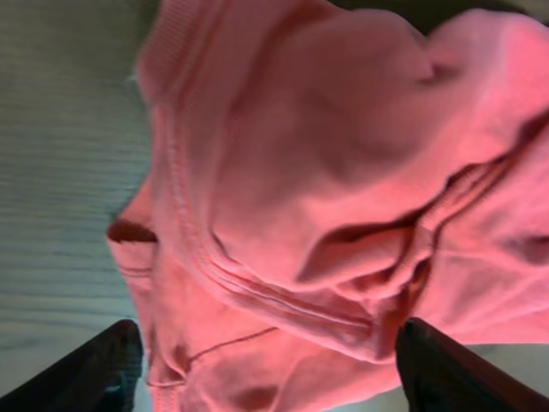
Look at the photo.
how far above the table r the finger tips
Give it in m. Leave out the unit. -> 0.090
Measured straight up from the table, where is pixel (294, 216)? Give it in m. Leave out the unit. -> 0.022
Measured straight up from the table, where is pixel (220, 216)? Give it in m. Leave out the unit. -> 0.016
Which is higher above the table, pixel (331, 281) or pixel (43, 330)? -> pixel (331, 281)
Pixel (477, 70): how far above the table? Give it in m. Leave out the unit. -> 0.024
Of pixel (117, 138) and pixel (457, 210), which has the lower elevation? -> pixel (117, 138)
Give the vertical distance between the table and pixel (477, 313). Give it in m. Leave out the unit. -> 0.023
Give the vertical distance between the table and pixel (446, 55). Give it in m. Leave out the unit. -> 0.019
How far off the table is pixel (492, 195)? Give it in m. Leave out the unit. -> 0.024
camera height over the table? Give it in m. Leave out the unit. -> 0.173
